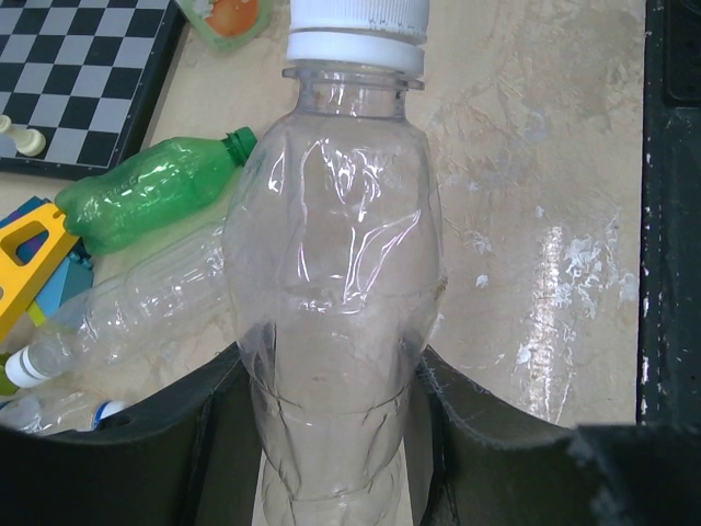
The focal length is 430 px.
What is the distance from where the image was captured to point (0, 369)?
331mm

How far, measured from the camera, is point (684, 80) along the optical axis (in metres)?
0.326

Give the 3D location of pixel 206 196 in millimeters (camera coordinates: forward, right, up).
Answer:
(351, -125, 58)

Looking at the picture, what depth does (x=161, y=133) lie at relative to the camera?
0.406 m

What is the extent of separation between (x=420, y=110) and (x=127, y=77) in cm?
28.2

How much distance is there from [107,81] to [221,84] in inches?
4.34

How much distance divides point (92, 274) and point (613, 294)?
1.370ft

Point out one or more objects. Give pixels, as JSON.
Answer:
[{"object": "clear bottle", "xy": [334, 252]}]

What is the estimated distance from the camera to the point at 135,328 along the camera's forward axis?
0.316m

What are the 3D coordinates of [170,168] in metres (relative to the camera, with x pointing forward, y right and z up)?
(0.330, -0.145, 0.076)

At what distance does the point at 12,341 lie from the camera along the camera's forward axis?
13.89 inches

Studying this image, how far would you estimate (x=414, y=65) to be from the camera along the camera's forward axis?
0.088m

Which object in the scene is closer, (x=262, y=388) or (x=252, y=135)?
(x=262, y=388)

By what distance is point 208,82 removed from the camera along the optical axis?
41.4 centimetres

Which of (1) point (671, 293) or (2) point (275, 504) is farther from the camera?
(1) point (671, 293)

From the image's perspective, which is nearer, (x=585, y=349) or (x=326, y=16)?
(x=326, y=16)

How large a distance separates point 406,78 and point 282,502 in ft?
0.328

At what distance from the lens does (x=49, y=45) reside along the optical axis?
436 mm
